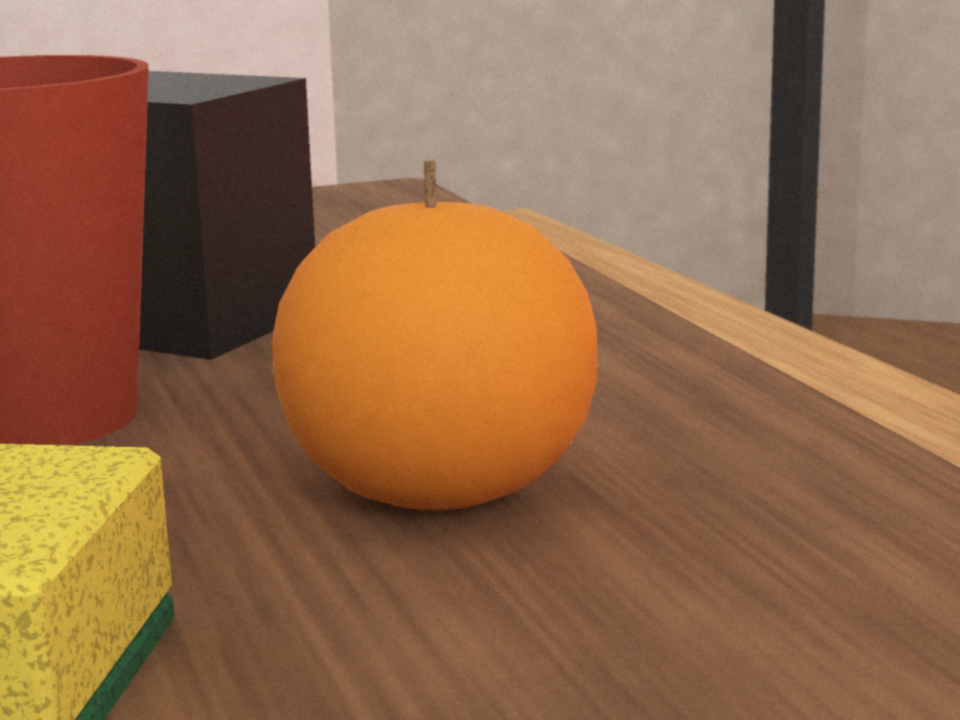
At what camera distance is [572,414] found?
35.2 cm

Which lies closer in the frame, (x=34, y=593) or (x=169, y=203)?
(x=34, y=593)

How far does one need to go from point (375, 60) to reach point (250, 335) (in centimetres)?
269.5

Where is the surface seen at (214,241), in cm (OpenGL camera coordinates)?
(-7.9, 3.5, -47.8)

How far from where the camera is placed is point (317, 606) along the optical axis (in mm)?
322

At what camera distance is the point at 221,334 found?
0.486 m

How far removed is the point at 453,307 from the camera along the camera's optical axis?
33.3 cm

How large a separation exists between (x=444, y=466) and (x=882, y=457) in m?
0.118

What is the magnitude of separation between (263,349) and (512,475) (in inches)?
6.46

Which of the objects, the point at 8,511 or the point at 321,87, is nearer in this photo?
the point at 8,511

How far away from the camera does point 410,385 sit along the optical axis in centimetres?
33.1

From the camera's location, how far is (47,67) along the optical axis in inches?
17.32

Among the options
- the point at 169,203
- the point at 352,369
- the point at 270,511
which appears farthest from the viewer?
the point at 169,203

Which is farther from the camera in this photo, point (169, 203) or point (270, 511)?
point (169, 203)

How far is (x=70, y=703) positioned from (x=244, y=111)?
0.256 meters

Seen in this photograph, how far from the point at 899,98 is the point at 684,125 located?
38.6cm

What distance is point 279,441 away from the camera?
1.359ft

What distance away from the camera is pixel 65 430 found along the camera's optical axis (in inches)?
16.24

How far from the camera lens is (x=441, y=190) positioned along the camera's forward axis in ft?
2.367

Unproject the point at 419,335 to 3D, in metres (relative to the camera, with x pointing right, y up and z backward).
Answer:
(-0.012, 0.005, -0.331)

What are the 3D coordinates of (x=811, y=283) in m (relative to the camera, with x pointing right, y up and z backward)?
(0.540, 0.125, -2.632)

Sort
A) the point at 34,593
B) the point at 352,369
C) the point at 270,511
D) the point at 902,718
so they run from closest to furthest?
1. the point at 34,593
2. the point at 902,718
3. the point at 352,369
4. the point at 270,511

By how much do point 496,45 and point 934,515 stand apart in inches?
108.56
